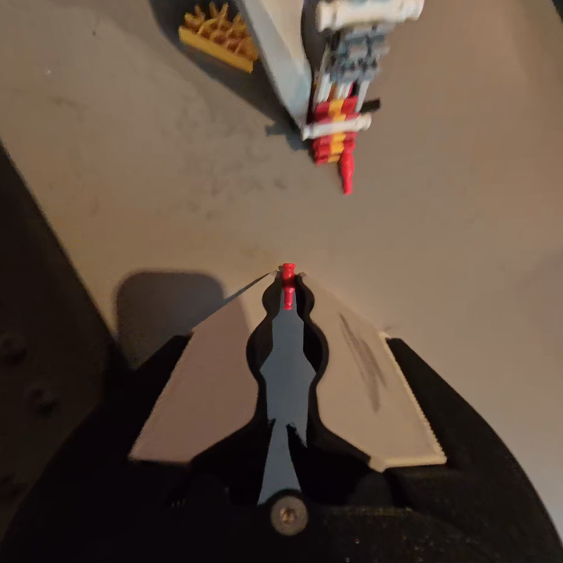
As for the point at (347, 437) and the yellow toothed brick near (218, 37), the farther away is the yellow toothed brick near (218, 37).
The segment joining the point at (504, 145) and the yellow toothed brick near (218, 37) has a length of 6 inches.
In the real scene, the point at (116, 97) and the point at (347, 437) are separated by 7 inches, point to point.
